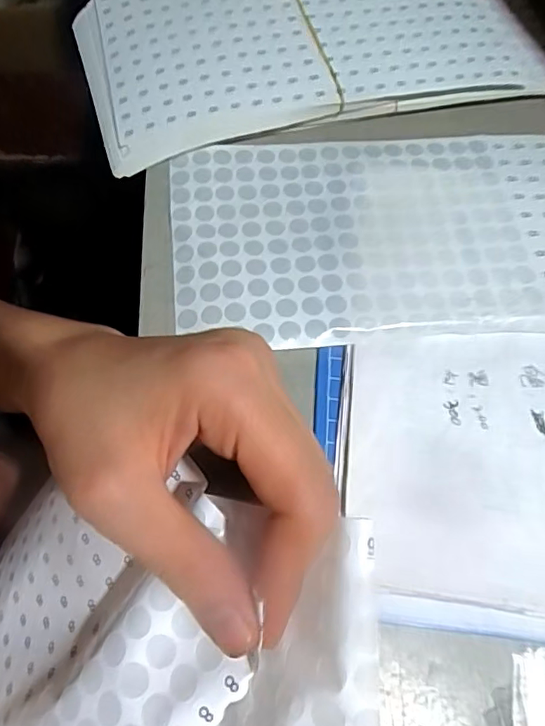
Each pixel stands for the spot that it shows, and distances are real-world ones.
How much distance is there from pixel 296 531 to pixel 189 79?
251 millimetres

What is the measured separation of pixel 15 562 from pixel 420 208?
0.871 ft

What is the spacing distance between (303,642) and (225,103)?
0.843 ft

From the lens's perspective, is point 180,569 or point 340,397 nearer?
point 180,569

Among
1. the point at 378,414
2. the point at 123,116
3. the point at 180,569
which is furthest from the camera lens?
the point at 123,116

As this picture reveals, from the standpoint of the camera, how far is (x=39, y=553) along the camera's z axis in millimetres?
229

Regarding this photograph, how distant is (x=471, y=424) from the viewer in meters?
0.238

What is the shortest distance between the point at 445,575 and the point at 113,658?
0.127 m

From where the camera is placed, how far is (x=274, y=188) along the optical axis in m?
0.276

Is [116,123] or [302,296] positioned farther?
[116,123]

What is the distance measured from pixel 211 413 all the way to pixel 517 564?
14.3 centimetres

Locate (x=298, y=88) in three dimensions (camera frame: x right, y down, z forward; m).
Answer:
(0.012, -0.151, 0.285)

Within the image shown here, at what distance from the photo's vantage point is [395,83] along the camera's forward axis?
0.958 feet

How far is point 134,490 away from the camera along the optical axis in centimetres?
15.2

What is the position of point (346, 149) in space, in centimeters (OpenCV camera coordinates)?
(3.8, -11.8, 29.0)

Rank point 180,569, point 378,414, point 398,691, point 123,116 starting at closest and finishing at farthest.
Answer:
point 180,569, point 398,691, point 378,414, point 123,116

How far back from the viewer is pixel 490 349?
25.2 centimetres

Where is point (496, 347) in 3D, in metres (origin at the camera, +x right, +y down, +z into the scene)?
(0.101, -0.008, 0.253)

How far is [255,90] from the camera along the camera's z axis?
28.2 cm

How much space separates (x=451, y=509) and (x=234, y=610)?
0.345 ft

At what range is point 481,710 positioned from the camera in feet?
0.670

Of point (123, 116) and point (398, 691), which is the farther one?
point (123, 116)

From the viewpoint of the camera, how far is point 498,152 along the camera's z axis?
29.5 centimetres
